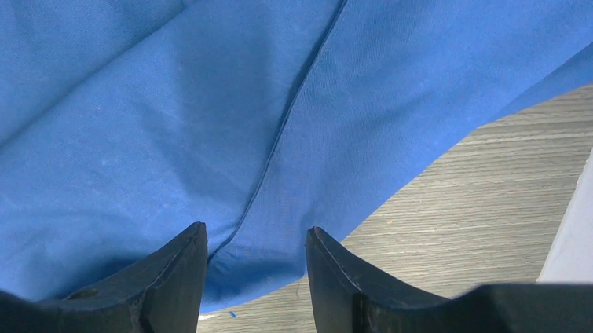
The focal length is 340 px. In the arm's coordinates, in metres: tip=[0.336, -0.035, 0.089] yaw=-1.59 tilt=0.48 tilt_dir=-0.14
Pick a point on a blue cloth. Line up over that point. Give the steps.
Blue cloth: at (140, 117)
Going straight down, the gripper lands at: (250, 186)
Gap right in the image ≈ -0.057 m
Gap up in the image ≈ 0.043 m
Image right, in the arm's axes = (cos(yaw), sin(yaw)) = (cos(-1.59), sin(-1.59)) = (-0.019, -1.000)
Image up, in the arm's axes = (-sin(yaw), cos(yaw)) = (1.000, -0.019)
Move = gap right × image right + gap up × image up = -0.057 × (-0.019, -1.000) + 0.043 × (1.000, -0.019) = (0.044, 0.056) m
New position = tip + move = (0.336, -0.035) + (0.044, 0.056) = (0.380, 0.021) m
Distance to move = √(0.044² + 0.056²) = 0.071 m
Lined up before the move (within 0.02 m)? 0.071 ≥ 0.02, so no
